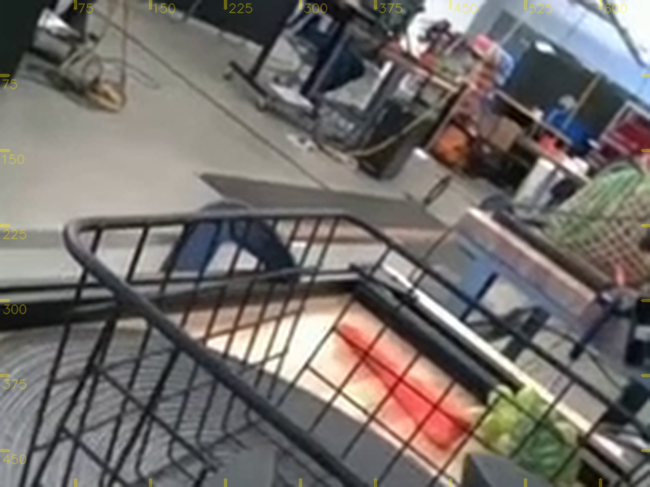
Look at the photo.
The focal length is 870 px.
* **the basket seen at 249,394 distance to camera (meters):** 0.24
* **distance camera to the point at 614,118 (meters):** 5.14
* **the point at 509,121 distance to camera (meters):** 5.40
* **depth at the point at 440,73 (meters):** 5.36
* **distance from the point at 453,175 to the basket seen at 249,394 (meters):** 5.44
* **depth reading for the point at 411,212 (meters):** 4.94
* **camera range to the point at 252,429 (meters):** 0.49
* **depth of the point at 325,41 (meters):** 5.50
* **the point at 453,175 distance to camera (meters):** 5.60
